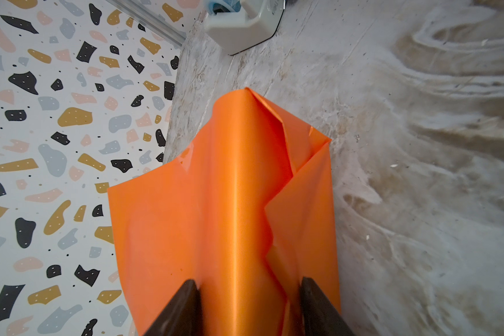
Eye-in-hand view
the white plastic tape dispenser located at [240, 23] distance along gripper axis - 217 millimetres.
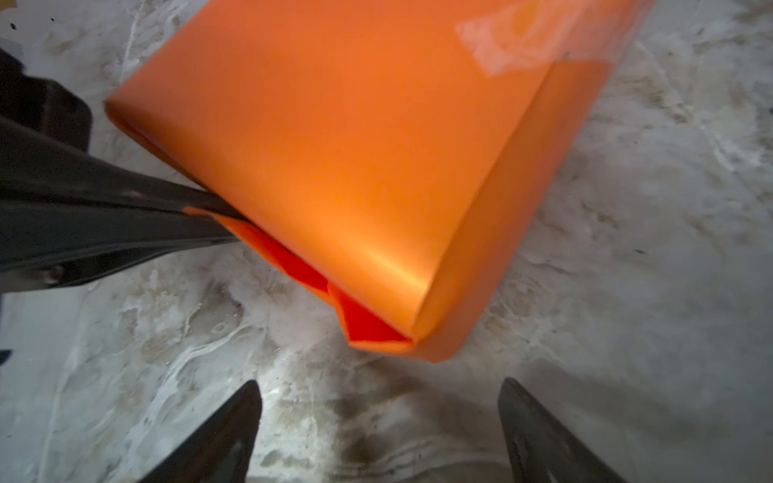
the orange sheet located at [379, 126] distance along gripper axis - 12 millimetres.
